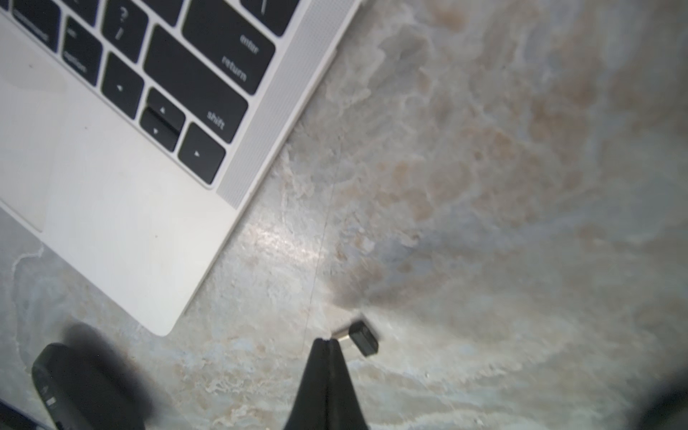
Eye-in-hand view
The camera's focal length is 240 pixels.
camera depth of the tiny dark wireless mouse receiver at pixel (358,337)	111 millimeters
farther target (point (472,384), the black oval mouse at pixel (81,387))	The black oval mouse at pixel (81,387)
the slim silver laptop at pixel (111,194) distance from lens	113 millimeters
